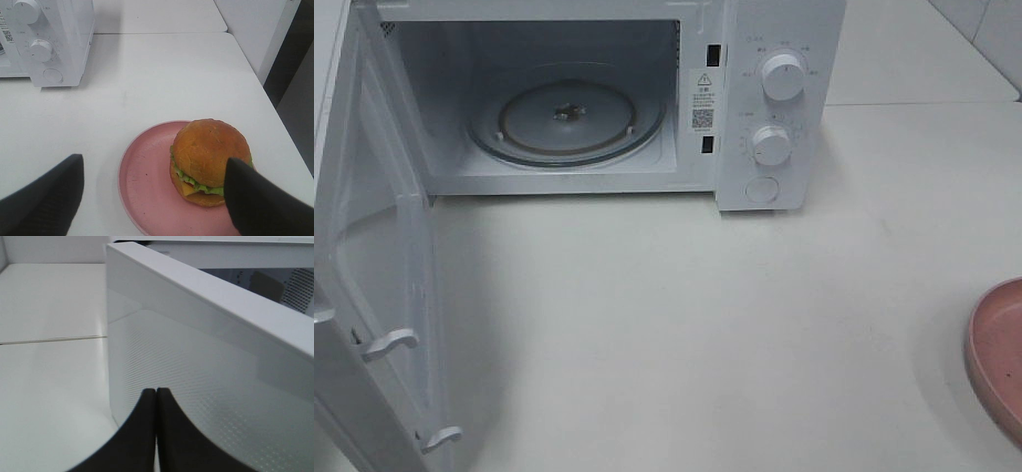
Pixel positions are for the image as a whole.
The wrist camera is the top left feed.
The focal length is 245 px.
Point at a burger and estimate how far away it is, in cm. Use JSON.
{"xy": [208, 158], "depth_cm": 30.1}
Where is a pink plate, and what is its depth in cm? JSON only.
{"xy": [147, 187], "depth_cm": 36.9}
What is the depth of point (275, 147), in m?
0.434
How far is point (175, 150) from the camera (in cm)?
33.0
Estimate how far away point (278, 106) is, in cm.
125.2
